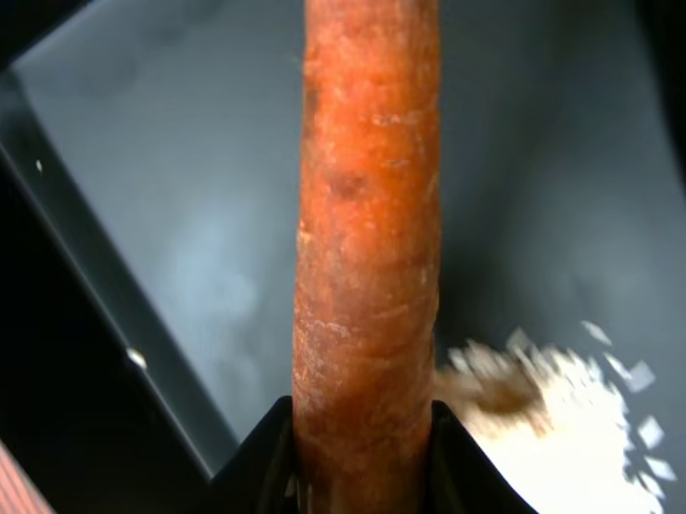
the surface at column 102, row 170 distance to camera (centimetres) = 14
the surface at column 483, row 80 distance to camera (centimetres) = 11
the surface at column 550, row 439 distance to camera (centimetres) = 12
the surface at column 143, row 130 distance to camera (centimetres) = 13
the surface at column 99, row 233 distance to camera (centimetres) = 15
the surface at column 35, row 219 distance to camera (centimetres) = 15
